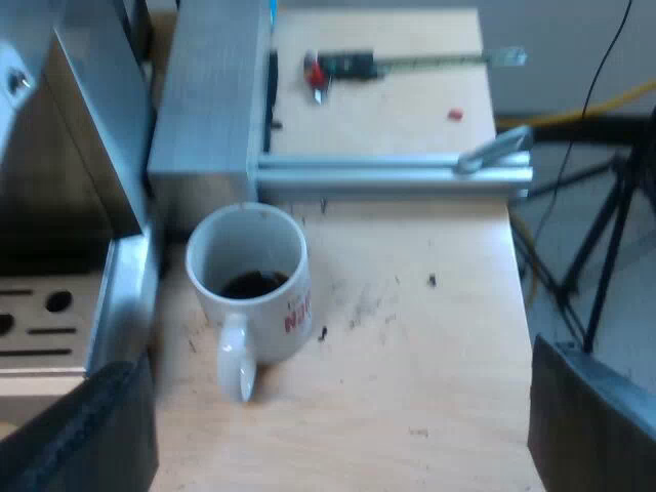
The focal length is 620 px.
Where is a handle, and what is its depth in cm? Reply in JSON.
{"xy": [236, 353], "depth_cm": 40.0}
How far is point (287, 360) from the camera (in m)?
0.483
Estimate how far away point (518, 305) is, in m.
0.508
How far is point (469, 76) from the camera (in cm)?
65.7
